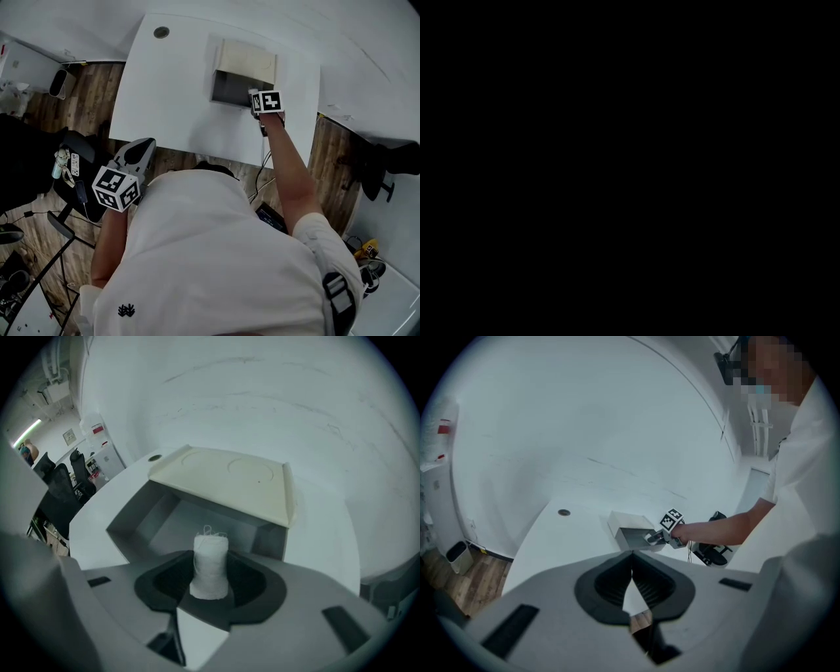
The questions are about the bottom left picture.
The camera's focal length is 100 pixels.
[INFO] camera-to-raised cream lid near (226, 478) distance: 140 millimetres
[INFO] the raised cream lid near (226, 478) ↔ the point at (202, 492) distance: 42 millimetres
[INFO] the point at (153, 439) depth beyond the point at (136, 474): 136 millimetres
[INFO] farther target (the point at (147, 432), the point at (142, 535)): the point at (147, 432)
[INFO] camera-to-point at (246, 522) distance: 155 millimetres
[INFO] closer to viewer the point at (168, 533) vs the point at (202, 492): the point at (202, 492)
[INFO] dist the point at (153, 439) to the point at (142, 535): 531 millimetres
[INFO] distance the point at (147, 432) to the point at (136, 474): 309 millimetres
